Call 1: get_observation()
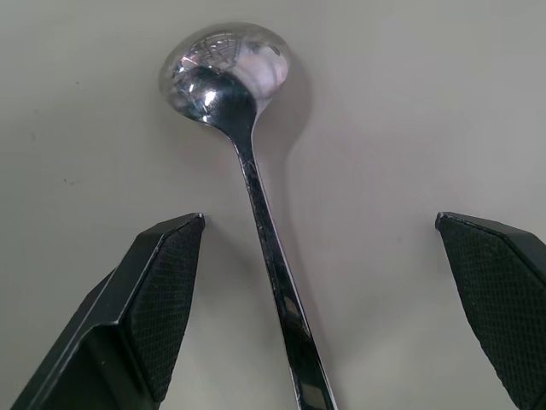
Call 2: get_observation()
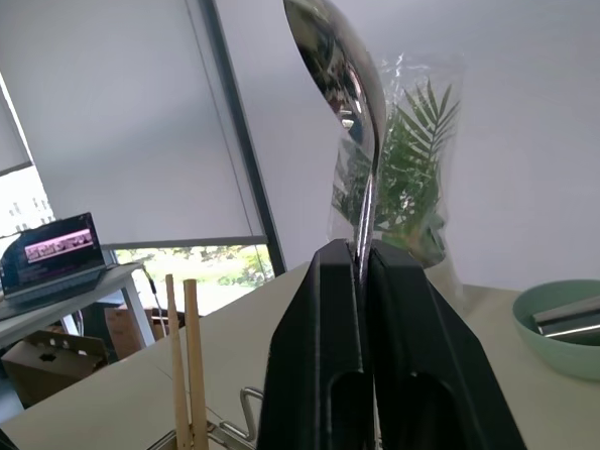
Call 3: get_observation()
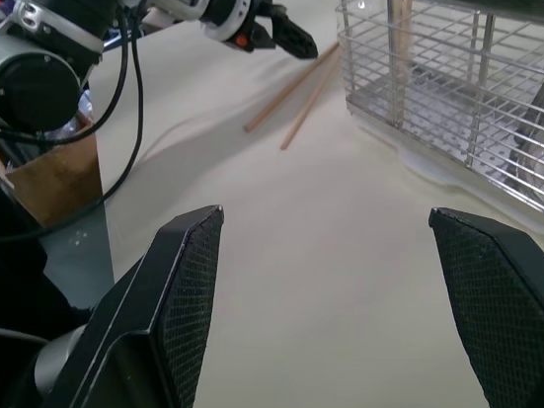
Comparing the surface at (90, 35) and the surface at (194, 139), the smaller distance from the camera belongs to the surface at (90, 35).
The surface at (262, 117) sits 0.419 m from the camera.
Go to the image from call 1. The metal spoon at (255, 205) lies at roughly 0.099 m from the camera.
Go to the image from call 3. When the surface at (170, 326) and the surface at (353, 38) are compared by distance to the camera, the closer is the surface at (170, 326).
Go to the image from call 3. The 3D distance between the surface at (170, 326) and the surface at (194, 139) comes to 0.370 m.
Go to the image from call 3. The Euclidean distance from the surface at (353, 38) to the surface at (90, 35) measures 0.207 m.
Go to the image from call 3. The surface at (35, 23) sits 0.272 m from the camera.
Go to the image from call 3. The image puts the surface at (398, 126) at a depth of 0.317 m.
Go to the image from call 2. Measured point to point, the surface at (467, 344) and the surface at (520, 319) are 0.416 m apart.
